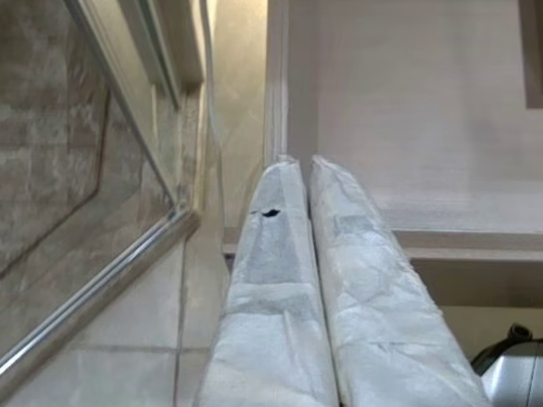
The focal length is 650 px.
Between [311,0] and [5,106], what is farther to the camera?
[5,106]

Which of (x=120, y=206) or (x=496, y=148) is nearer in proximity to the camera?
(x=496, y=148)

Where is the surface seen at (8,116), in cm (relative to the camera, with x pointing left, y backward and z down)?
(29.8, -71.0, -9.8)

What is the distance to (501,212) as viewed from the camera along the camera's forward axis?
0.503 metres

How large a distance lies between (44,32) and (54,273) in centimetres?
28.8

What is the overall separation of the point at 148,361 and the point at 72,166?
8.92 inches

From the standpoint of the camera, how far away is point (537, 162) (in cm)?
51.5

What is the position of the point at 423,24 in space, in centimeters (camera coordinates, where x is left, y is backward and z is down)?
(-12.2, -54.1, -14.8)

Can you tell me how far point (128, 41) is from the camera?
491 millimetres

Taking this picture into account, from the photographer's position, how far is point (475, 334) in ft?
2.085

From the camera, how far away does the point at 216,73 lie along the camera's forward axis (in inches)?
29.47

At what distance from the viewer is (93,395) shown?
641 millimetres

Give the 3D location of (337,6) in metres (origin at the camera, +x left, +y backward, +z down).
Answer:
(-0.051, -0.543, -0.164)

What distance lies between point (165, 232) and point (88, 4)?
365 millimetres

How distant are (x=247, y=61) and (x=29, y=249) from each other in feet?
1.058

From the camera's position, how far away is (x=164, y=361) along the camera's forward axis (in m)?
0.655

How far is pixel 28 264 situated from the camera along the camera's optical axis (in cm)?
65.9

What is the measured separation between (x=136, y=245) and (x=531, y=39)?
1.355ft

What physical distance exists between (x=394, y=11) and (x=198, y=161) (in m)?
0.267

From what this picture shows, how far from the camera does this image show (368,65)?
1.740ft

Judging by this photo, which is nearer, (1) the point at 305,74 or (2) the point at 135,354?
(1) the point at 305,74
